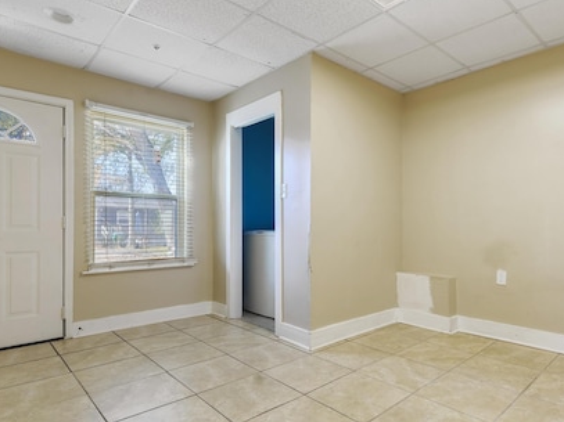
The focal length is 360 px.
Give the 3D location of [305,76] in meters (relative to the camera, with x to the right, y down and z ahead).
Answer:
(0.23, -1.13, 3.21)

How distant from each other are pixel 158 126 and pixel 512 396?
4.02 m

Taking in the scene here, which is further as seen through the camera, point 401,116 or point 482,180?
point 401,116

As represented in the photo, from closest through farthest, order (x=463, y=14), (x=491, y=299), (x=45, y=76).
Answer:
(x=463, y=14) → (x=491, y=299) → (x=45, y=76)

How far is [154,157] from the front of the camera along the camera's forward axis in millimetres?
4139

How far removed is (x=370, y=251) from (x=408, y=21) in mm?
1970

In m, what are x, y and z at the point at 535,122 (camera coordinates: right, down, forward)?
(2.14, -0.75, 2.82)

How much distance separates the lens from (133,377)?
2551 mm

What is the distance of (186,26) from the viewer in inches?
116

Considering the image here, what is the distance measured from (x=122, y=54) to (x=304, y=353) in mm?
2959

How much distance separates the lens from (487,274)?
3055mm

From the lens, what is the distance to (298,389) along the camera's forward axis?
219 centimetres

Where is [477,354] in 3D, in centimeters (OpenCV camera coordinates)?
(156, 115, 259)

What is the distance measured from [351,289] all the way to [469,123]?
6.39 feet

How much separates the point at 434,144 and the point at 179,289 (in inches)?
125

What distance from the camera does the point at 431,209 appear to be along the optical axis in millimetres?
3570

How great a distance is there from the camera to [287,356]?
2810mm

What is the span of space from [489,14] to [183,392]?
322 cm

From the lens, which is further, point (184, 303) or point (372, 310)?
point (184, 303)

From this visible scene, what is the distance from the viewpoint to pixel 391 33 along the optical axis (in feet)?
9.16

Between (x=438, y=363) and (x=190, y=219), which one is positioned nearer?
(x=438, y=363)

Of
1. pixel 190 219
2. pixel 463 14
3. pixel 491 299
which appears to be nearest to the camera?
pixel 463 14

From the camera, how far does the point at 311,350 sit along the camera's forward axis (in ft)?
9.50
